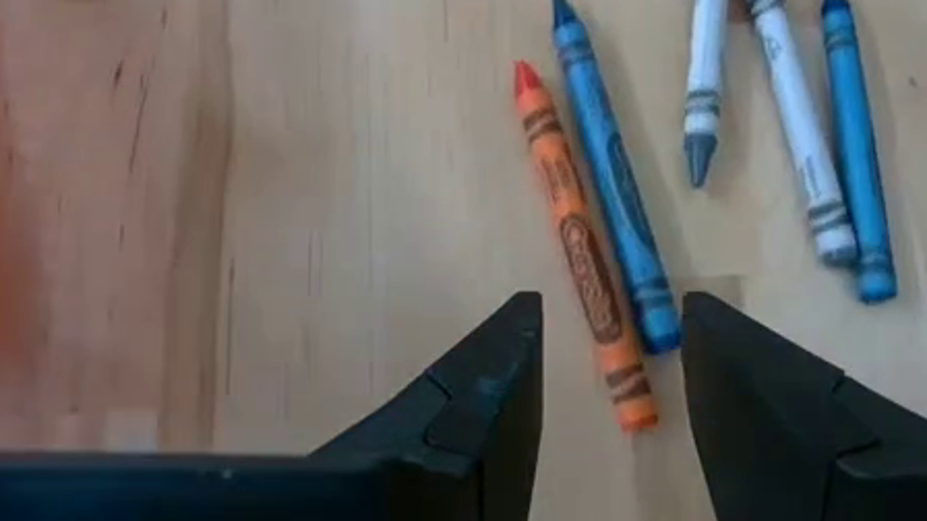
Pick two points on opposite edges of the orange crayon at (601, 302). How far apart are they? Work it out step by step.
Real span ≈ 8.7 cm
Edges: (526, 65), (642, 430)
Span in the image = √((642 − 526)² + (430 − 65)²) = 383 px
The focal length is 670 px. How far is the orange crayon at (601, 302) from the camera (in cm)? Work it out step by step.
Distance from the camera = focal length × real span / span in the image = 670 × 8.7 / 383 = 15.2 cm
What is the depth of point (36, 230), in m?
0.136
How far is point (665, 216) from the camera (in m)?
0.161
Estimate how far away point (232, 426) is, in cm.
13.1
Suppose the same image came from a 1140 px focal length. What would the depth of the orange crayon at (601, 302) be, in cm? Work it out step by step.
Distance from the camera = focal length × real span / span in the image = 1140 × 8.7 / 383 = 25.9 cm
